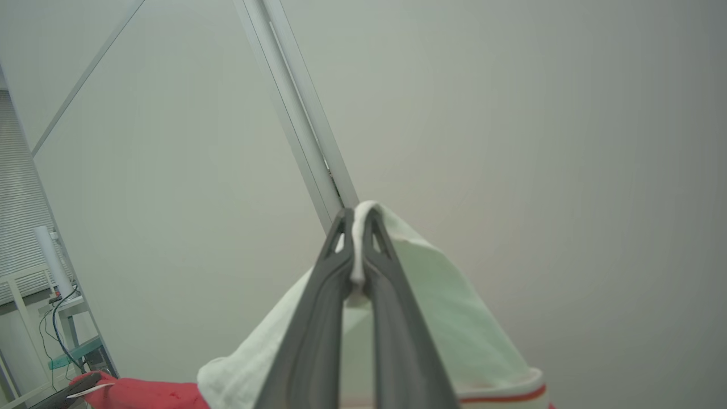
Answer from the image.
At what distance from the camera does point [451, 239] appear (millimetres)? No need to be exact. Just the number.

377

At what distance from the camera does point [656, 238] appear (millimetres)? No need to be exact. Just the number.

288

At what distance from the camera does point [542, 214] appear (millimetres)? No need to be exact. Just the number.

329

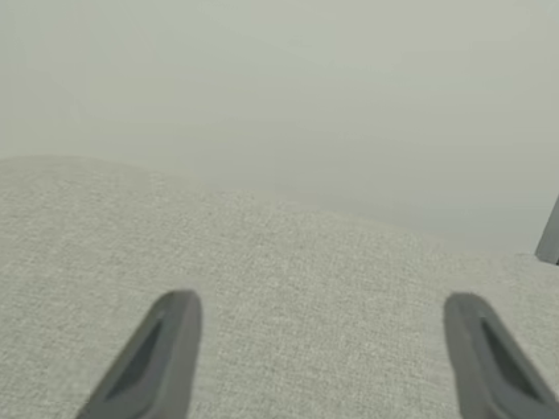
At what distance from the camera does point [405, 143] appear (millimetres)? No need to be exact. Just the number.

771

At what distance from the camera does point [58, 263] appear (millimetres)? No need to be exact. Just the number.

363

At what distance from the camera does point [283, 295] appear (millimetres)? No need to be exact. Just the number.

361

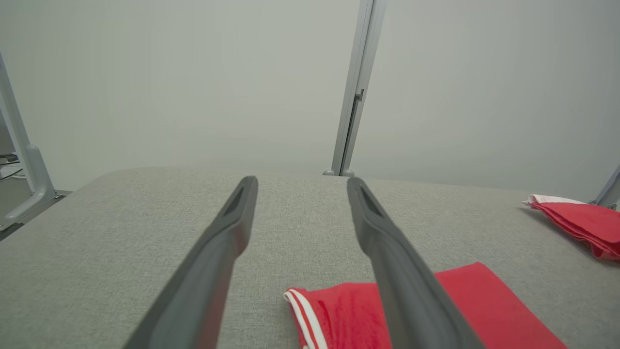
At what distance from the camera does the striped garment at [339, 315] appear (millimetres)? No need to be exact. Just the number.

198

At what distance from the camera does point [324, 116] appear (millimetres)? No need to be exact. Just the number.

729

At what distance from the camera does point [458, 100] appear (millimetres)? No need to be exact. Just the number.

723

